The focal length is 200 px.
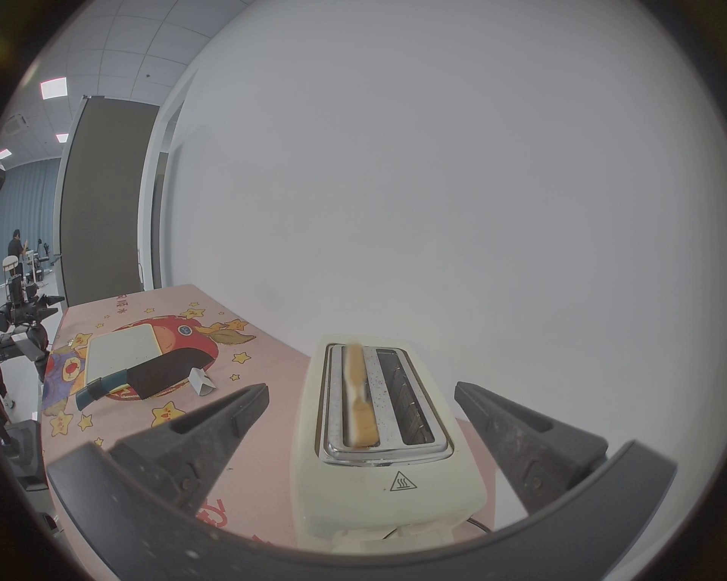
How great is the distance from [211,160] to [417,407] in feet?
3.175

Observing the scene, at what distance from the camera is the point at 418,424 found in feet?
0.440

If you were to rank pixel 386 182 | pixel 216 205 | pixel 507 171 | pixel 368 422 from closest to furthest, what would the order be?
pixel 368 422 < pixel 507 171 < pixel 386 182 < pixel 216 205

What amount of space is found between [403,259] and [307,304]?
8.89 inches

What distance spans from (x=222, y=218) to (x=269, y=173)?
0.269 metres

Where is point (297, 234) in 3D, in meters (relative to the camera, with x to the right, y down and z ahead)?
(-0.141, -0.119, 0.400)

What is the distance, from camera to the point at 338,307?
37.7cm

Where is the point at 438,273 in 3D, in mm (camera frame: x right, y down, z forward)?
(114, -25, 289)

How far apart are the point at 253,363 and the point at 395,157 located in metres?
0.487

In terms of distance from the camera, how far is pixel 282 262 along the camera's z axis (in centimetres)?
43.2

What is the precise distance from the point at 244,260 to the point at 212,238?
24.3 cm

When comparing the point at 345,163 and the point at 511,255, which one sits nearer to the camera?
the point at 511,255

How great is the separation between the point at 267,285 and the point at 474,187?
1.594 ft

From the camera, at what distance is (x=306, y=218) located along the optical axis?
0.385m

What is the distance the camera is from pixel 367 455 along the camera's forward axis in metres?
0.100

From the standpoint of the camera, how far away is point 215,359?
13.81 inches

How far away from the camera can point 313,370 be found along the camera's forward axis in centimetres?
17.9

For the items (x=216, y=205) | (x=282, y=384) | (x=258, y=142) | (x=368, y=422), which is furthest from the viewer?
(x=216, y=205)

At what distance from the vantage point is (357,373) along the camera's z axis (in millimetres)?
182

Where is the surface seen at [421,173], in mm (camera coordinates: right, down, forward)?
(91, -185, 277)

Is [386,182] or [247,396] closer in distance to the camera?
[247,396]

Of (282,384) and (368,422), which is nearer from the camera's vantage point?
(368,422)

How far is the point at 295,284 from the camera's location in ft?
1.387
